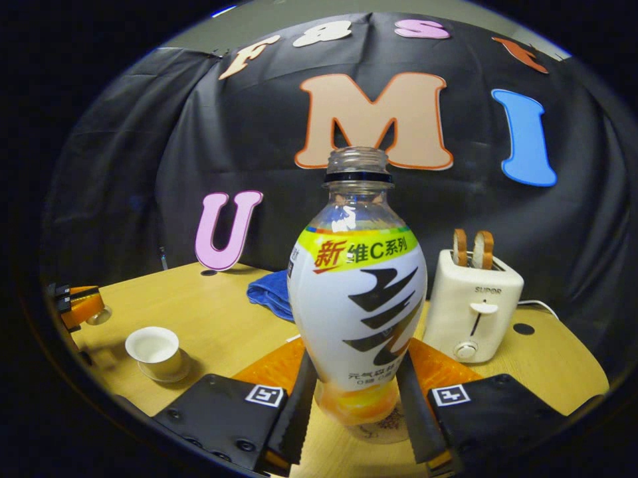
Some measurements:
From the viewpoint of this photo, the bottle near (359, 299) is 6.9 centimeters away.
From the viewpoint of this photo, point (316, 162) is 49.3 centimeters away.
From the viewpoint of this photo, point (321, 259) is 7.6 centimeters away.
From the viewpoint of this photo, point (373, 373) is 8.2 centimeters away.
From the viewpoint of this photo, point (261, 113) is 50.4 centimeters away.
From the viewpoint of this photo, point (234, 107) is 51.9 centimeters away.
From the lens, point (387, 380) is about 8.9 centimeters away.
